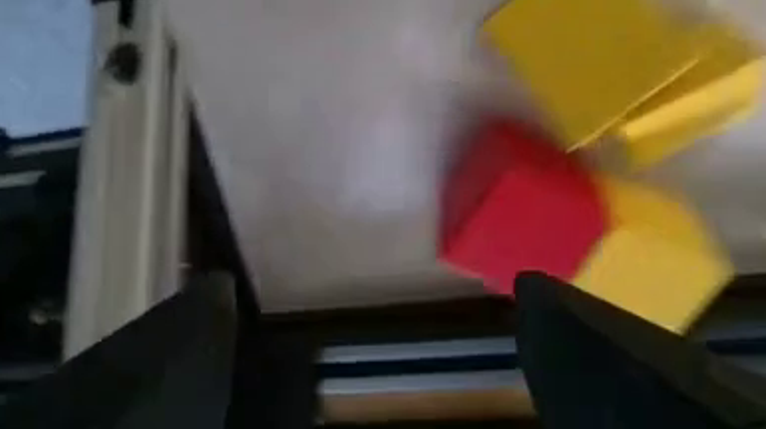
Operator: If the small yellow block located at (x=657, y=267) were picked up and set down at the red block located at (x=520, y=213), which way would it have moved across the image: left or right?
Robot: Left.
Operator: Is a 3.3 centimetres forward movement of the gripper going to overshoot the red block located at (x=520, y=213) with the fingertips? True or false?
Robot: False.
